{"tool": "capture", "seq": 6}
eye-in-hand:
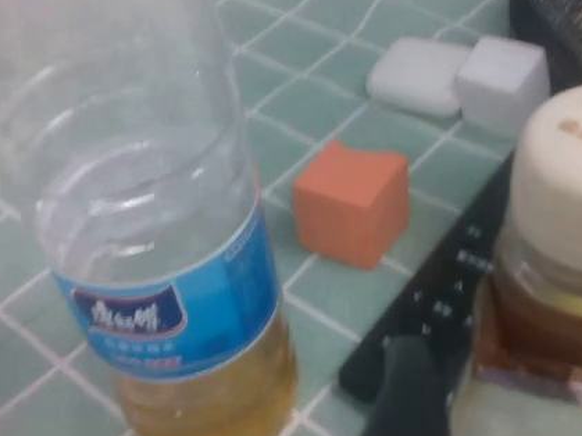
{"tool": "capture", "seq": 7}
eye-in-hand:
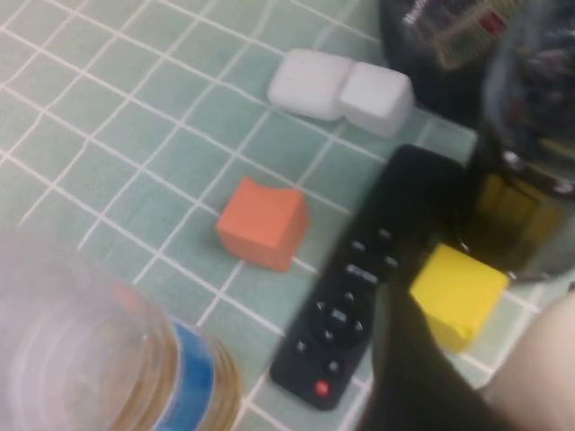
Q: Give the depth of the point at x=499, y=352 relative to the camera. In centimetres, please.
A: 27.4 cm.
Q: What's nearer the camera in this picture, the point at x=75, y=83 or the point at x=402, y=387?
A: The point at x=402, y=387.
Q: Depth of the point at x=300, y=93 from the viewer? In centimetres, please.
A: 33.0 cm.
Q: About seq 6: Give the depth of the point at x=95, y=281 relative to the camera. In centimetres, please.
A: 22.8 cm.
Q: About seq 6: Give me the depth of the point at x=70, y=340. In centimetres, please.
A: 36.2 cm.
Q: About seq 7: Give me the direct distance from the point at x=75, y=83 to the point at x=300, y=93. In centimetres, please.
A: 17.2 cm.
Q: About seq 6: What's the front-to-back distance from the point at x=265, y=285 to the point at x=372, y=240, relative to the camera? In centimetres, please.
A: 8.6 cm.
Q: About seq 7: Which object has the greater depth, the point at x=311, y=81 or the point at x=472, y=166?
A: The point at x=311, y=81.
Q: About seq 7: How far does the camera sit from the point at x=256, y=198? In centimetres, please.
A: 28.8 cm.
